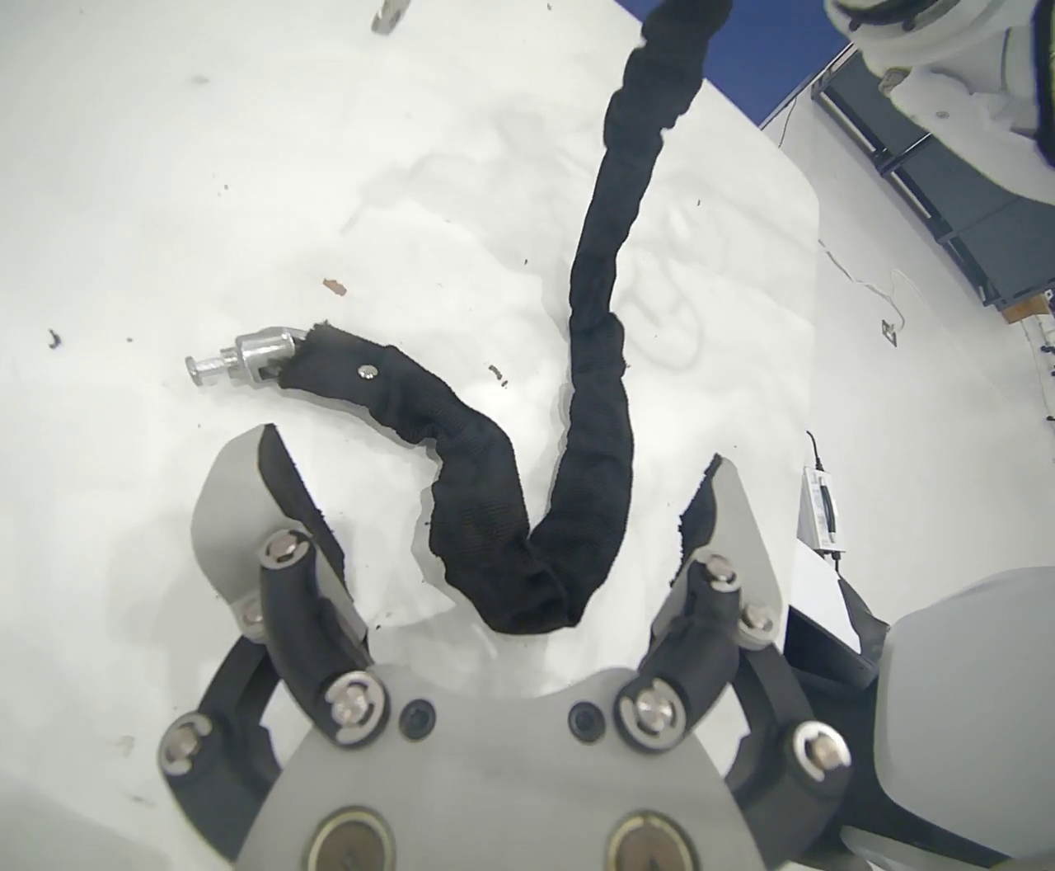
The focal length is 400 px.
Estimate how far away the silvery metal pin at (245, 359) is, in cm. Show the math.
True span ≈ 3.8 cm
Opposite edges: (191, 376), (296, 345)
Span in pixels = √((296 − 191)² + (376 − 345)²) = 109 px
Depth = focal length × true span / span in pixels = 400 × 3.8 / 109 = 13.9 cm
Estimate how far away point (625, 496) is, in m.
0.175
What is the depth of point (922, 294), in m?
2.323
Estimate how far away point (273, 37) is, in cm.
20.3
